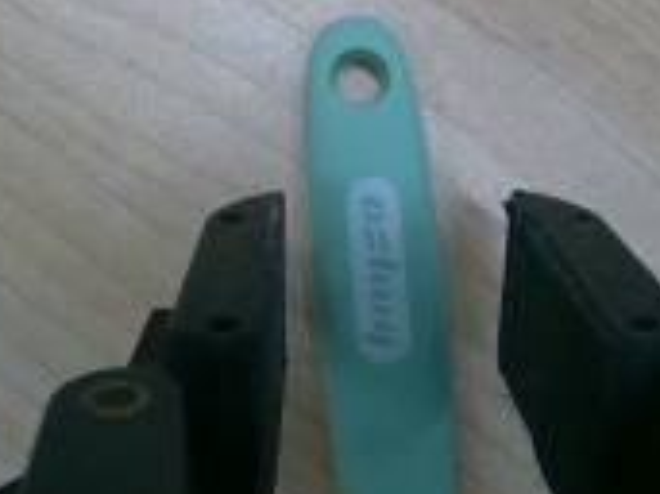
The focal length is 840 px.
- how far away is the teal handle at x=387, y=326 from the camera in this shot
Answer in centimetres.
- Somewhere near 11.3 centimetres.
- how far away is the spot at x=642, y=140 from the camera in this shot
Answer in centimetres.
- Somewhere near 12.1 centimetres.
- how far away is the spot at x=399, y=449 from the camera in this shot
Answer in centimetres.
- Somewhere near 11.4 centimetres.
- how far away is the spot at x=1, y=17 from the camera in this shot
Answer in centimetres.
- Somewhere near 11.8 centimetres.
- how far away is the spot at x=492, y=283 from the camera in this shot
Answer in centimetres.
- Somewhere near 12.1 centimetres.
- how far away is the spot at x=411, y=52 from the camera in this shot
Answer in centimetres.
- Somewhere near 11.9 centimetres.
